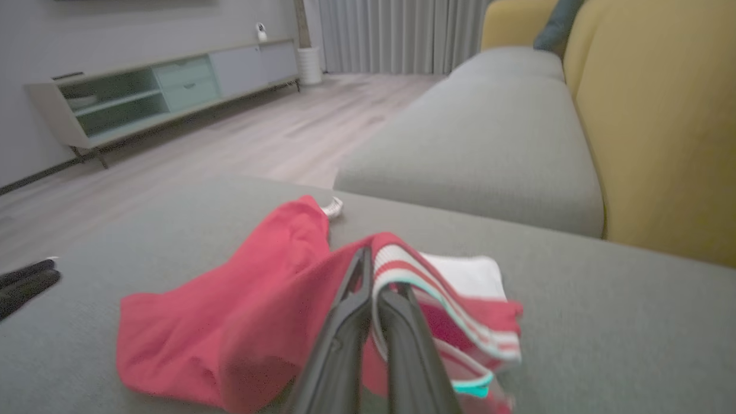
Would you say the surface at 560,366 or the surface at 316,90 is farther from the camera?
a. the surface at 560,366
b. the surface at 316,90
b
ok so the surface at 625,301 and the surface at 654,394, which one is further away from the camera in this shot
a. the surface at 654,394
b. the surface at 625,301
b
Tell me the distance between the camera and the surface at 655,103.
a. 1.298 meters
b. 0.453 meters
c. 2.198 meters
d. 0.767 meters
b
Can you measure the surface at 655,103 to the surface at 560,366?
a. 0.264 meters
b. 0.484 meters
c. 0.889 meters
b
Give me the depth of the surface at 214,218.
a. 0.464 meters
b. 0.669 meters
c. 0.966 meters
a
